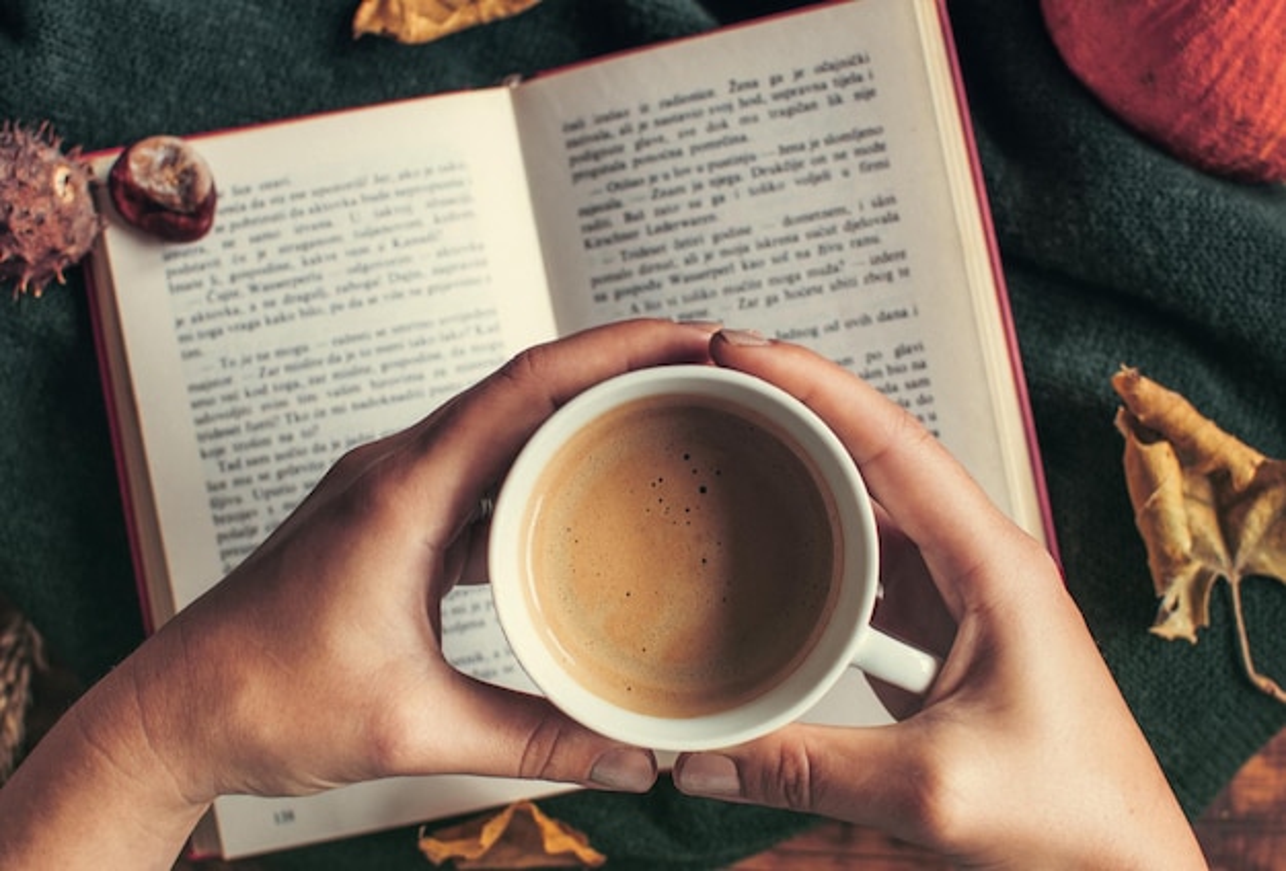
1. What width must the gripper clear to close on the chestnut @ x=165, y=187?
32 millimetres.
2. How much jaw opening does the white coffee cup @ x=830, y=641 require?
84 millimetres.
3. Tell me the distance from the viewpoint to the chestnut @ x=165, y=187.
491 millimetres.
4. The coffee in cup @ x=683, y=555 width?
75 millimetres.
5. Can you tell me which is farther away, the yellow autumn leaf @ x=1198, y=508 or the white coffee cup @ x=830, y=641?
The yellow autumn leaf.
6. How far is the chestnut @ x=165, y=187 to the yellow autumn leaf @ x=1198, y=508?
302 millimetres.
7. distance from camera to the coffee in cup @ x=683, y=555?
420 millimetres.
